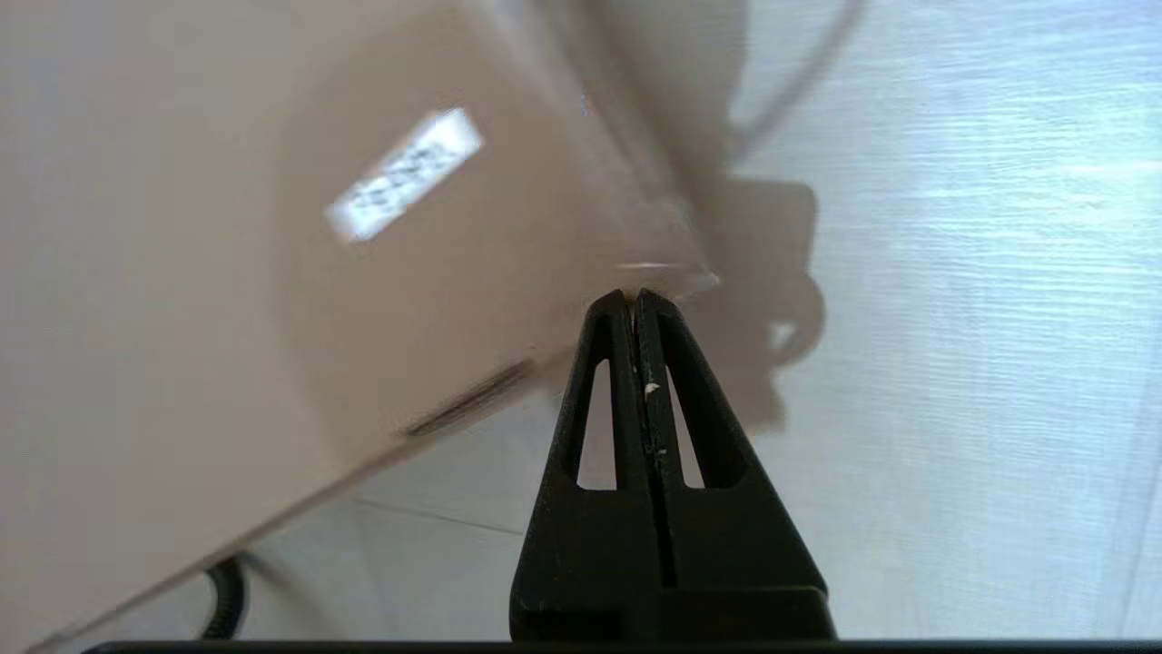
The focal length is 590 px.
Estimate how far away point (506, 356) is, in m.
0.231
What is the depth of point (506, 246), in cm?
21.3
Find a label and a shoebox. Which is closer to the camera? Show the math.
Label: pixel (405, 173), depth ≈ 21.5 cm
Shoebox: pixel (228, 272), depth ≈ 26.7 cm
Compare the depths: 21.5 < 26.7
Closer to the camera: label
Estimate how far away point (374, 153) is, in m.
0.216
